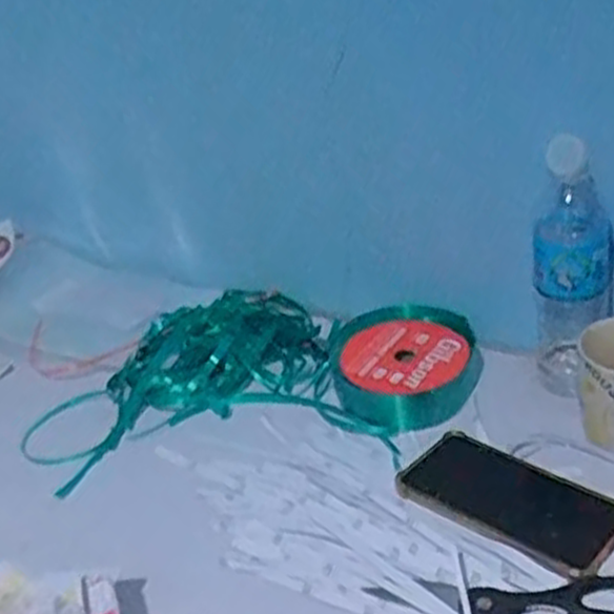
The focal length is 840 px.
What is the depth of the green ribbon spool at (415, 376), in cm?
74.2
